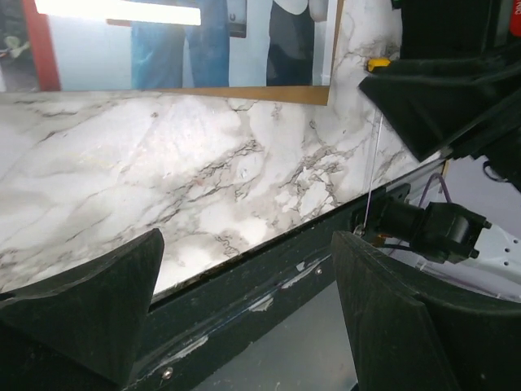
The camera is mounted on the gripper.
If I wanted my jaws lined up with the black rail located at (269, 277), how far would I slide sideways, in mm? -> Right by 14 mm
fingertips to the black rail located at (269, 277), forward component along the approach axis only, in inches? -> 3.7 in
